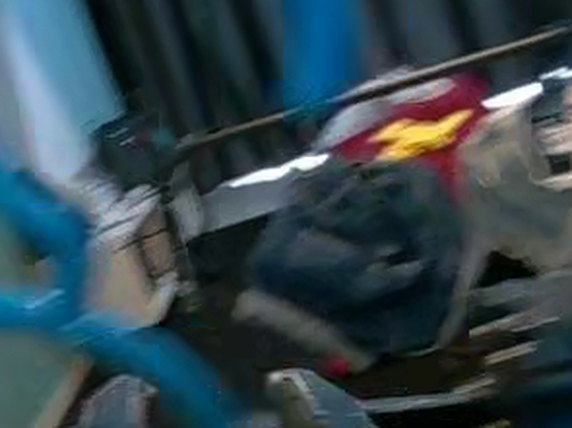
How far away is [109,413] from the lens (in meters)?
0.088

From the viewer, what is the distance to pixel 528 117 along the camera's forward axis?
0.965 m

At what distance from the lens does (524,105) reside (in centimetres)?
96.6

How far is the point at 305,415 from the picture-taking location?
9.1 cm
